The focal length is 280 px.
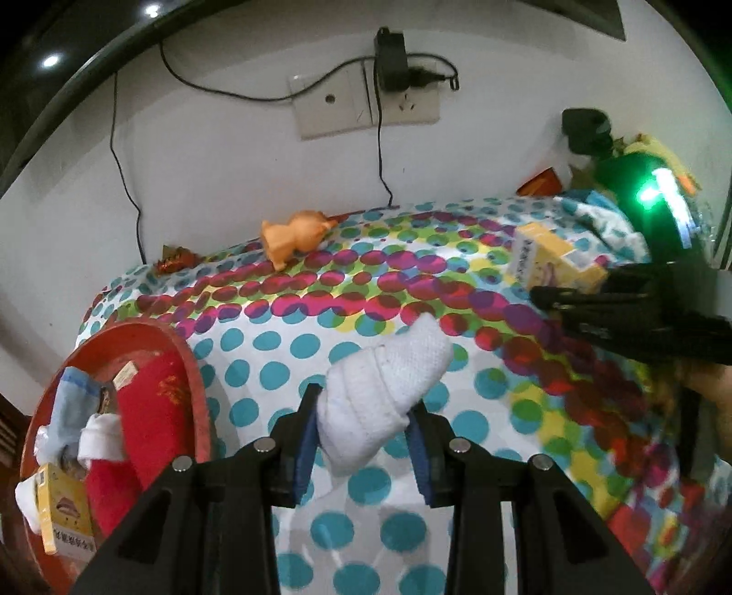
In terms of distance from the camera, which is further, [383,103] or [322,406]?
[383,103]

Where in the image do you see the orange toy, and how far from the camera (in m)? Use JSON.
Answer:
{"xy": [295, 238], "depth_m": 0.282}

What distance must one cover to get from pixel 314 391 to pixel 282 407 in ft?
0.29

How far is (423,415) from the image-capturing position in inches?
3.78

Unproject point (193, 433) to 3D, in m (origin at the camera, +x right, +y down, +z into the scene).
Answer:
(-0.100, 0.070, 0.135)

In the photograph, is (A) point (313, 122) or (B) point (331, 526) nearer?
(B) point (331, 526)

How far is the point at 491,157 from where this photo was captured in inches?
12.59

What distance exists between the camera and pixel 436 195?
35.8 centimetres

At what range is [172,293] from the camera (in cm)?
30.5

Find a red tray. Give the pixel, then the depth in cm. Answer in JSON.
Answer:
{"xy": [197, 389], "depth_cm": 15.5}

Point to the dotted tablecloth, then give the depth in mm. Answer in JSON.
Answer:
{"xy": [274, 347], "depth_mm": 221}

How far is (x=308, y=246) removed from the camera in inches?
11.47

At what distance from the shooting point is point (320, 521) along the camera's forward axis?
0.414 ft

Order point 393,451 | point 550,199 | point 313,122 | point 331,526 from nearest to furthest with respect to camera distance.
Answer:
point 331,526
point 393,451
point 313,122
point 550,199

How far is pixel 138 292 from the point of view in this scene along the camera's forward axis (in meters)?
0.29

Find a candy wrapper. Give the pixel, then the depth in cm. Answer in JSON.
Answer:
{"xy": [176, 261], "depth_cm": 33.7}

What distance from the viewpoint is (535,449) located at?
13.3 cm

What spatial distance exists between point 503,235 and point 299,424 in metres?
0.30

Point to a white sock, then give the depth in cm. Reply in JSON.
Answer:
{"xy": [382, 389], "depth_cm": 9.4}

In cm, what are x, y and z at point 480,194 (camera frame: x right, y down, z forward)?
(17.5, -17.8, 35.9)

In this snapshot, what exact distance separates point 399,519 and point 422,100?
39.3cm

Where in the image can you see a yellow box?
(63, 517)

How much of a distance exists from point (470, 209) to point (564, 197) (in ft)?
0.64
